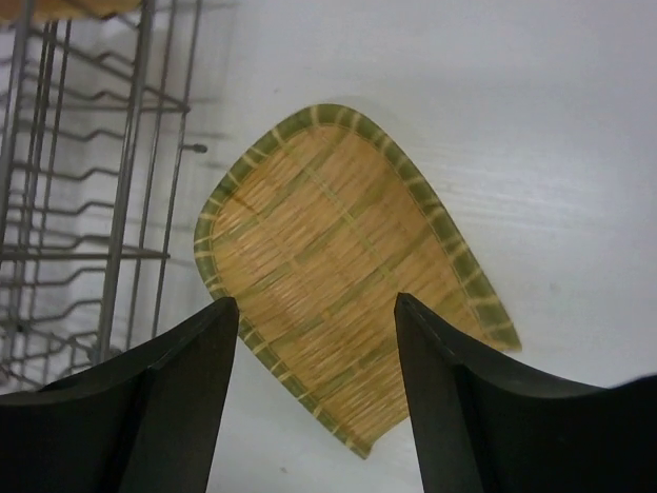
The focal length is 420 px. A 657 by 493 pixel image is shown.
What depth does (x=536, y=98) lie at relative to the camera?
0.26 m

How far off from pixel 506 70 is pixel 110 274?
28.4 cm

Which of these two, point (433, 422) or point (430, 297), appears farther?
point (430, 297)

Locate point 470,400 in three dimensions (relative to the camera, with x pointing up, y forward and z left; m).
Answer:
(-0.027, 0.071, -0.025)

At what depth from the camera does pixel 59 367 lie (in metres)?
0.37

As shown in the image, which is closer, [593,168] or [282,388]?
[593,168]

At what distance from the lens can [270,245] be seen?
1.010 ft

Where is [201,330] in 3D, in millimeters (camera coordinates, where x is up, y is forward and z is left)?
(-22, 108, 33)

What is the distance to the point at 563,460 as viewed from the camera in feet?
0.16

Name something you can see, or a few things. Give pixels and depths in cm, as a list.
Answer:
- yellow plate [339,269]: 29.1 cm
- desk [539,121]: 26.1 cm

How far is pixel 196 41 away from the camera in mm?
352

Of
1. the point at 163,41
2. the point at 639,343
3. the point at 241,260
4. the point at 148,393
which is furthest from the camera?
the point at 163,41

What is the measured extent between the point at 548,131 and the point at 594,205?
0.177ft

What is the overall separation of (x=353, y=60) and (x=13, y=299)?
0.39 meters

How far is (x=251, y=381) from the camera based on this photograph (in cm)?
32.9

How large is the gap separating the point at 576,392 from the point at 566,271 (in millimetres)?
221

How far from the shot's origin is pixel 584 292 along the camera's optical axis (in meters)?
0.25

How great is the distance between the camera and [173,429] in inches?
3.51
